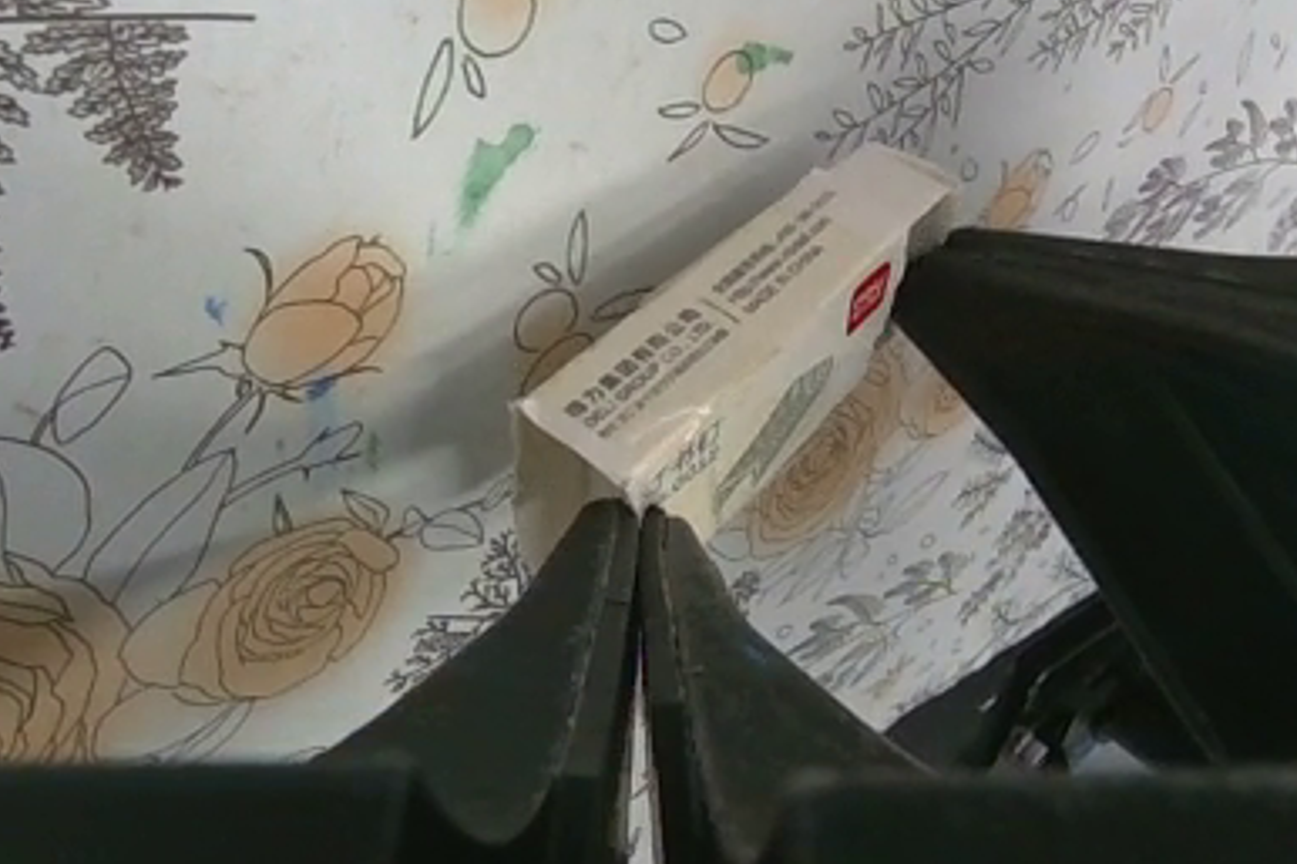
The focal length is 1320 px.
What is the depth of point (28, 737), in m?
0.136
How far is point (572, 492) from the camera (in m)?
0.144
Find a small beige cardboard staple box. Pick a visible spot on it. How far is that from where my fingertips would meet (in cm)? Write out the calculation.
Where the fingertips would meet: at (637, 534), depth ≈ 14.9 cm
Small beige cardboard staple box: at (700, 395), depth ≈ 14.4 cm
Forward = object depth - fingertip depth = 14.4 - 14.9 = -0.5 cm
Right of the fingertips ≈ 0.7 cm
Down from the fingertips ≈ -1.6 cm
Distance = √(forward² + right² + down²) = √((-0.5)² + 0.7² + (-1.6)²) = 1.8 cm
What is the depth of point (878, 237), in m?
0.162
